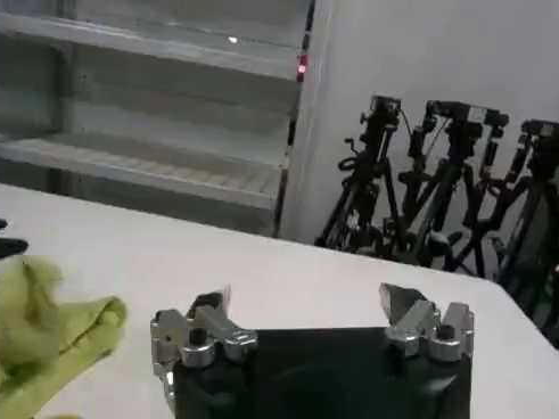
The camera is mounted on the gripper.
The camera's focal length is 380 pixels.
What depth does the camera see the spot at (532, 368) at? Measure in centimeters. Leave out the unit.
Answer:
40.0
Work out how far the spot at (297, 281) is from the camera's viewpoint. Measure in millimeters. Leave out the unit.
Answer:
516
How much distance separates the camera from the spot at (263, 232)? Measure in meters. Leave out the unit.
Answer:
1.482
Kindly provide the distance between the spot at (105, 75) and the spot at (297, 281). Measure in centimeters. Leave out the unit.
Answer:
128.9
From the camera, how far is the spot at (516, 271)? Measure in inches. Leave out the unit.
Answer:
43.4
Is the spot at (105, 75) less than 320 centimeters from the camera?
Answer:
yep
